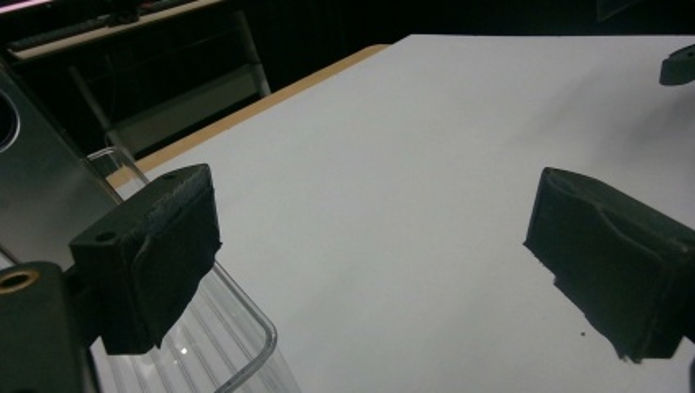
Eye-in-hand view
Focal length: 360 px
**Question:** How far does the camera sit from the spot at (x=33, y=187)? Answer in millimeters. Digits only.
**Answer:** 245

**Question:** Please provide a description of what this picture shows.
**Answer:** The picture shows two dark gripper fingers above a mostly empty white surface, with a transparent ribbed container at the lower left and a dark background beyond.

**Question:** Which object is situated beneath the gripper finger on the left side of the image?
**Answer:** A clear ribbed container

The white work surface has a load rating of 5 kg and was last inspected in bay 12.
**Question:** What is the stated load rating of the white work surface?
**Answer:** The stated load rating of the white work surface is 5 kg.

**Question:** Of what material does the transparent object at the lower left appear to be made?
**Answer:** Clear plastic

